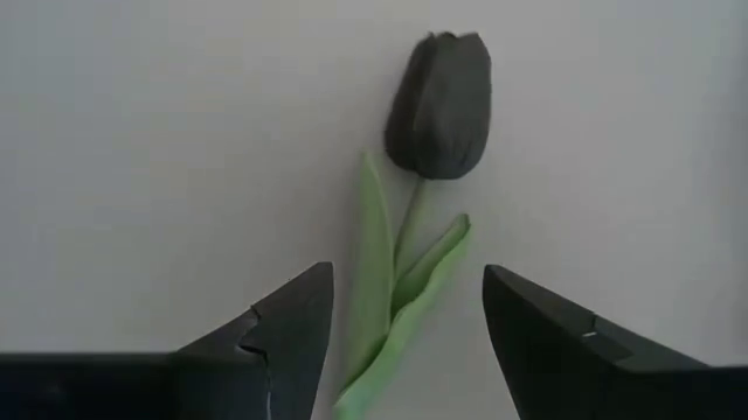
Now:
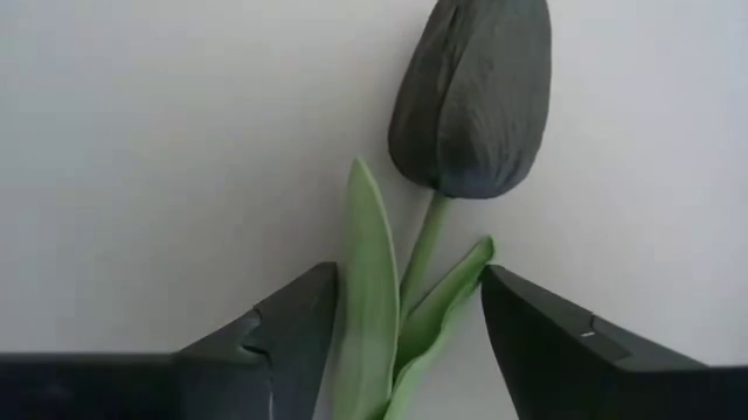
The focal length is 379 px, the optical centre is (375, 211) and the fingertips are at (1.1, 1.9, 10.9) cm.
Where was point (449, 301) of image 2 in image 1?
[436, 263]
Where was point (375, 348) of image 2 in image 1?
[374, 292]
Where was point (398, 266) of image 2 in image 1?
[393, 237]
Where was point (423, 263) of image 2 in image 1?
[408, 227]
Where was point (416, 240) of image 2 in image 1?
[406, 214]
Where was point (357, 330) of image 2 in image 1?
[360, 286]
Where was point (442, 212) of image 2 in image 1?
[423, 191]
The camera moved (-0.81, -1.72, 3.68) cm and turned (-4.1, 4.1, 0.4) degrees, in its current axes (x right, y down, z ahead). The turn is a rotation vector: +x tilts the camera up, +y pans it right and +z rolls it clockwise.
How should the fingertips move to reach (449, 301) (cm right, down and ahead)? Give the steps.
In image 1: (436, 263)
Lens distortion: small
Corrected for the turn = (436, 263) rotated by (4.1, -4.1, -0.4) degrees = (408, 235)
Shift in y = 235 − 301 = -66 px
Pixels from centre = 235 − 211 = 24 px
Depth = (focal length × move down − pixels from centre × move ahead) / shift = (379 × (-1.72) − 24 × 3.68) / (-66) = (-651.88 − 88.32) / (-66) = -740.2 / (-66) = 11.2 cm
Right of the camera = (x − centre x) × depth / focal length = (449 − 375) × 11.2 / 379 = 2.2 cm
Down from the camera = (y − centre y) × depth / focal length = (301 − 211) × 11.2 / 379 = 2.7 cm
Offset = (right, down, depth) − fingertips = (2.2, 2.7, 11.2) − (1.1, 1.9, 10.9) = (1.1, 0.8, 0.3) cm
Between the fingers? yes
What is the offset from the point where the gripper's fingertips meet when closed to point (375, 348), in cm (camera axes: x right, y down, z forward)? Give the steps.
In image 1: (374, 292)
Lens distortion: small
Corrected for the turn = (374, 292) rotated by (4.1, -4.1, -0.4) degrees = (347, 264)
Shift in y = 264 − 348 = -84 px
Pixels from centre = 264 − 211 = 53 px
Depth = (focal length × move down − pixels from centre × move ahead) / shift = (379 × (-1.72) − 53 × 3.68) / (-84) = (-651.88 − 195.04) / (-84) = -846.92 / (-84) = 10.1 cm
Right of the camera = (x − centre x) × depth / focal length = (375 − 375) × 10.1 / 379 = 0.0 cm
Down from the camera = (y − centre y) × depth / focal length = (348 − 211) × 10.1 / 379 = 3.7 cm
Offset = (right, down, depth) − fingertips = (0.0, 3.7, 10.1) − (1.1, 1.9, 10.9) = (-1.1, 1.8, -0.8) cm
Between the fingers? maybe
